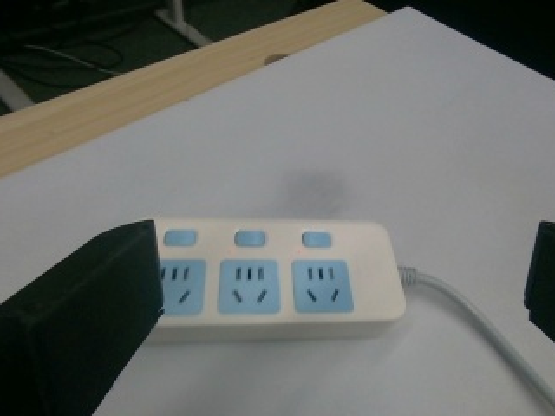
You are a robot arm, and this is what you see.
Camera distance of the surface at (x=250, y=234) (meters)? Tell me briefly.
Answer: The surface at (x=250, y=234) is at a depth of 0.239 meters.
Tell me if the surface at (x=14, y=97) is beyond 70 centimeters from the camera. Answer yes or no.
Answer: yes
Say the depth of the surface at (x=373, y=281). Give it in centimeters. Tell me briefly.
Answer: The depth of the surface at (x=373, y=281) is 22.9 centimeters.
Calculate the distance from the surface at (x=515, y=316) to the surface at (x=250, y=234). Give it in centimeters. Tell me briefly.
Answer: Taking depth into account, the surface at (x=515, y=316) and the surface at (x=250, y=234) are 19.5 centimeters apart.
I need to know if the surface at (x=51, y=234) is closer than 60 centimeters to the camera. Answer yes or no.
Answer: yes
